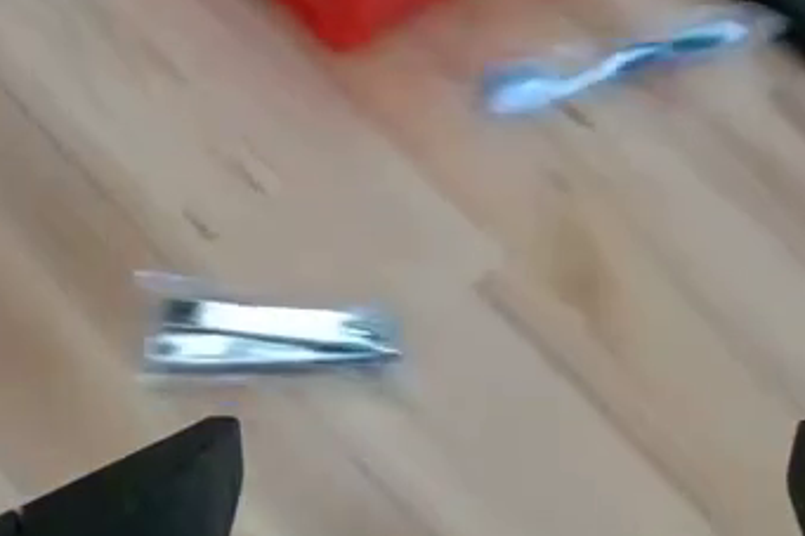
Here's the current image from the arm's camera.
### Suppose the bagged nail clipper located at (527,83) gets nudged to the left in the picture; would it end up more centred?
Yes.

### If you stood in front of the camera, facing it, which way, right or left, would you turn your head to look straight at the bagged nail clipper?
Left.

